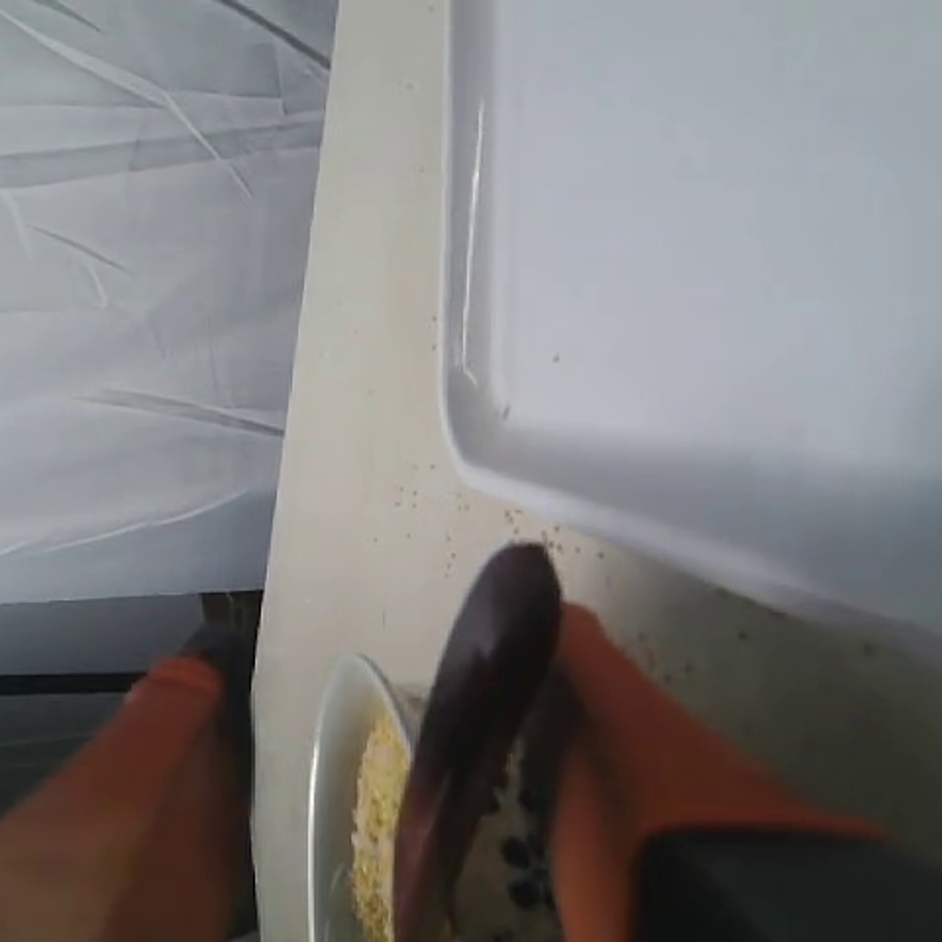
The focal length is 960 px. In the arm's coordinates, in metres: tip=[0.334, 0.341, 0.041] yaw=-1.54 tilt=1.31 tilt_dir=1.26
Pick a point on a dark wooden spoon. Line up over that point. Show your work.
Dark wooden spoon: at (503, 642)
Spot straight below the gripper: (828, 672)
Offset right in the image ~ 0.030 m (measured in the arm's xy plane; from this camera angle, the point appears left of the landing spot)
Offset up in the image ~ 0.015 m
Image right, in the arm's axes = (cos(yaw), sin(yaw)) = (cos(-1.54), sin(-1.54)) = (0.031, -1.000)
Image up, in the arm's axes = (-sin(yaw), cos(yaw)) = (1.000, 0.031)
Move = offset right * image right + offset up * image up = 0.030 * (0.031, -1.000) + 0.015 * (1.000, 0.031) = (0.016, -0.030) m
New position = tip + move = (0.334, 0.341) + (0.016, -0.030) = (0.350, 0.311) m
Distance to move = sqrt(0.016**2 + (-0.030)**2) = 0.034 m
Lined up before the move (within 0.02 m)? 0.034 >= 0.02, so no
